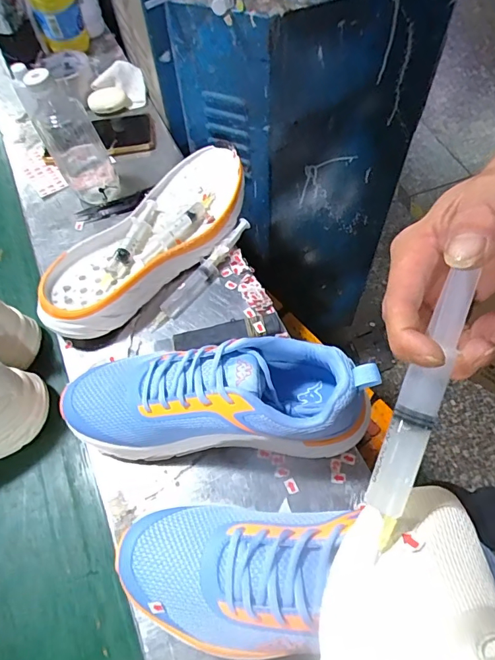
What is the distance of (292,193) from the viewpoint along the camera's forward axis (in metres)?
0.740

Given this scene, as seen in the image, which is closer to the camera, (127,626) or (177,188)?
(127,626)

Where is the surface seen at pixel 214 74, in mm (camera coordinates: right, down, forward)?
(-43, -340, 589)

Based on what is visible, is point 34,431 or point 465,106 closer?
point 34,431

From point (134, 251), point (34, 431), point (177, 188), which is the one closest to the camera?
point (34, 431)

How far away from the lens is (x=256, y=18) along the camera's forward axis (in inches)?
19.62

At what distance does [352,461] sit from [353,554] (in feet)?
0.608

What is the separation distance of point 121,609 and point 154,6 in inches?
25.55

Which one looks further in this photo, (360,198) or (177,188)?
(360,198)

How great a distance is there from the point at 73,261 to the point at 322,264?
0.574 meters

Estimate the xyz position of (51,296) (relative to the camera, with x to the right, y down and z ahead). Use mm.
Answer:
(-218, -37, 492)

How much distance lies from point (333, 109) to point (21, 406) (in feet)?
1.816

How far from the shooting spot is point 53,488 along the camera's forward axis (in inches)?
17.96

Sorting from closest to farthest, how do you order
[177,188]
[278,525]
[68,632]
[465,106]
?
[278,525] → [68,632] → [177,188] → [465,106]

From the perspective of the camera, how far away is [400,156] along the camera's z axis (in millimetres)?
765

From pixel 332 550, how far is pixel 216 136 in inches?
22.98

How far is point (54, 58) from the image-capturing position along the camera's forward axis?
2.515 ft

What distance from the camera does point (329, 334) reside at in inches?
50.08

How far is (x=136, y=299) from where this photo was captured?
19.91 inches

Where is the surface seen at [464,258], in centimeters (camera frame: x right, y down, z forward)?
(9.4, -3.1, 19.1)

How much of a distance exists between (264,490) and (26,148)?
639mm

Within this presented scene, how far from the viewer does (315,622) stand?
283 mm

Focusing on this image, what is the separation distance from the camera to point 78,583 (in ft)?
1.331
